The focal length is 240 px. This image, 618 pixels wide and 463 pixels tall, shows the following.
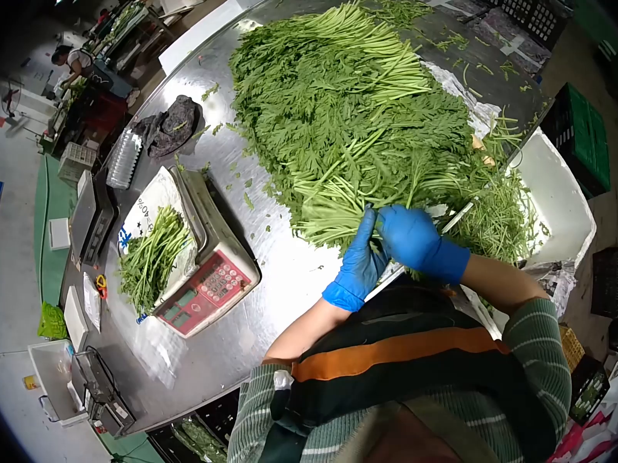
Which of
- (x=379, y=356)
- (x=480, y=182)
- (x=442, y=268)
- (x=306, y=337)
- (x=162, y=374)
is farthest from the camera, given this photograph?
(x=162, y=374)

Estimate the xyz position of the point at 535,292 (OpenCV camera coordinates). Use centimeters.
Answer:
(31.0, 8.3, 20.3)

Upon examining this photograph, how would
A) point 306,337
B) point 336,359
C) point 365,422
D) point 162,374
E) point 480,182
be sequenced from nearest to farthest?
point 365,422 < point 336,359 < point 306,337 < point 480,182 < point 162,374

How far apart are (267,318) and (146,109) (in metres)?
0.985

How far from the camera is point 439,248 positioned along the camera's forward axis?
282mm

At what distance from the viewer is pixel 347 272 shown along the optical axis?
13.34 inches

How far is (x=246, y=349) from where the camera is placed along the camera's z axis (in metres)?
0.506

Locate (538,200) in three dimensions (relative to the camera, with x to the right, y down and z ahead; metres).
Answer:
(0.931, -0.136, 0.612)

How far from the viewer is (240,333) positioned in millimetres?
518

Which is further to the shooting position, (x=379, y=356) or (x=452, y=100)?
(x=452, y=100)

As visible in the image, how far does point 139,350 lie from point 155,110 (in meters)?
0.917

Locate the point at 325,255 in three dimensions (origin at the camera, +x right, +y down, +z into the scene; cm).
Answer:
(3.4, 4.9, 48.5)

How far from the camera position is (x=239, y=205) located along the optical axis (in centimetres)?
55.6

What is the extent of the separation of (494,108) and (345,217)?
19.57 inches

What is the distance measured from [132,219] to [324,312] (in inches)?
21.94

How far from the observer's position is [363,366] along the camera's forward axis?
207 mm

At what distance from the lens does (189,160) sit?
62.4 cm

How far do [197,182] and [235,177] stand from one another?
10.1 centimetres

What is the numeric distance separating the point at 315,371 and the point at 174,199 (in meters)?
0.475

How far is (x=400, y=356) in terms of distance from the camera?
0.191 m

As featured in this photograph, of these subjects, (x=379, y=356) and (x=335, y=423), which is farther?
(x=379, y=356)

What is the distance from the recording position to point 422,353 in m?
0.184

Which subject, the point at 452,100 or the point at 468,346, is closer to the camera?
the point at 468,346
